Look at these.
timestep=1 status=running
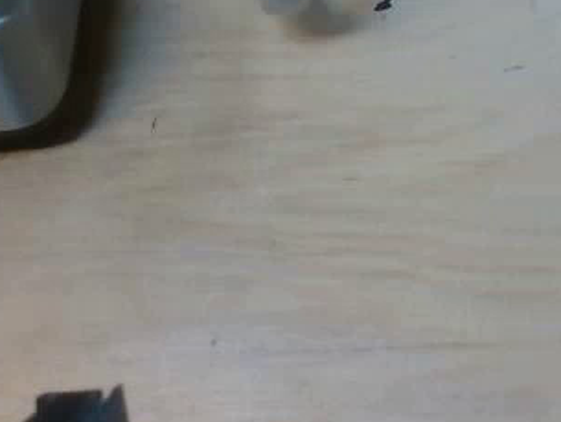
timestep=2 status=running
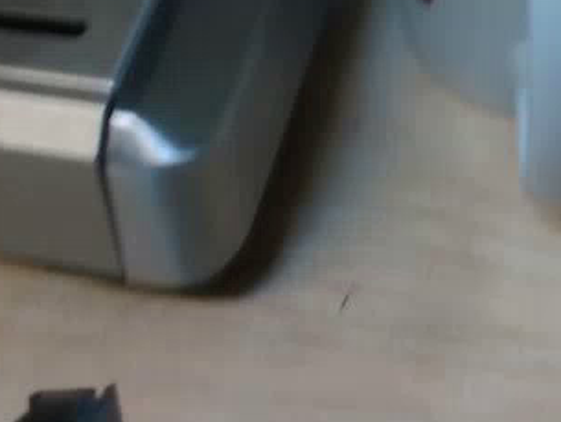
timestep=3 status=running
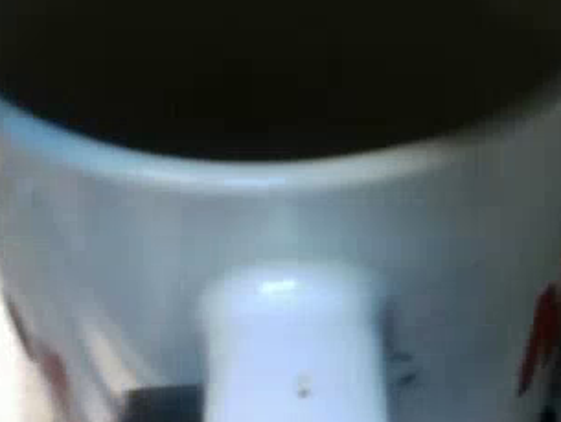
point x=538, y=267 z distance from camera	125 millimetres
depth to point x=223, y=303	108 millimetres
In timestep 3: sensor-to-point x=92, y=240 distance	108 millimetres
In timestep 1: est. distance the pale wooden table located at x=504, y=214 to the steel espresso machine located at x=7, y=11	153 millimetres
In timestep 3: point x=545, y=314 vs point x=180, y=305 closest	point x=180, y=305
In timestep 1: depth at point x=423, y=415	290 millimetres
